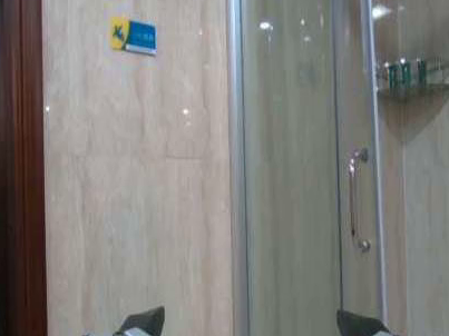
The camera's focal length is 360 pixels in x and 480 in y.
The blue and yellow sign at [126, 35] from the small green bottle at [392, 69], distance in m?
1.034 metres
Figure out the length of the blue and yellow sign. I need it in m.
0.112 metres
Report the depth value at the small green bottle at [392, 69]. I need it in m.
1.440 metres
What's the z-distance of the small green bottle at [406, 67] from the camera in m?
1.428 metres
